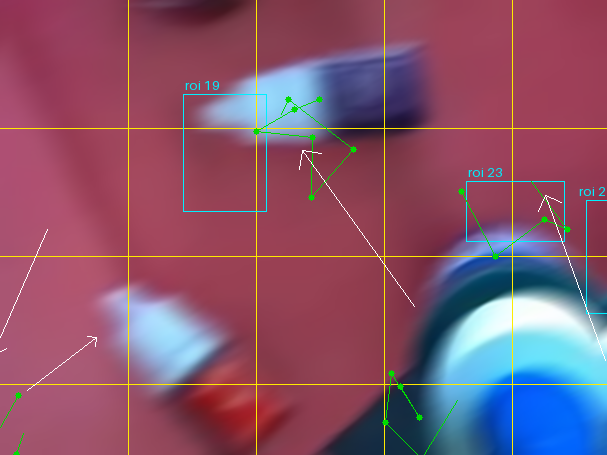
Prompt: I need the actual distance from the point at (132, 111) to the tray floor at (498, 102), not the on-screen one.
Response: approx. 8.8 centimeters

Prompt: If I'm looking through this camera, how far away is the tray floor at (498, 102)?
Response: approx. 18.5 centimeters

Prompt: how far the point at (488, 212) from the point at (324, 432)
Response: approx. 7.0 centimeters

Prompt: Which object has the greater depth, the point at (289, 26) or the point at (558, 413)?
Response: the point at (289, 26)

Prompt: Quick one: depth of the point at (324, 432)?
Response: approx. 19.5 centimeters

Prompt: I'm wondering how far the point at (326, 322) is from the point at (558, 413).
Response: approx. 11.2 centimeters

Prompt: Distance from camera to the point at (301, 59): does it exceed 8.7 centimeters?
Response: yes

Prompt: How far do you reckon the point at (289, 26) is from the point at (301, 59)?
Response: approx. 0.8 centimeters

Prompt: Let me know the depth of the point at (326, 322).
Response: approx. 19.3 centimeters

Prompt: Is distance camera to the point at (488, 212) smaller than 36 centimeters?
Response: yes

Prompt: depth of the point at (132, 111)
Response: approx. 19.8 centimeters

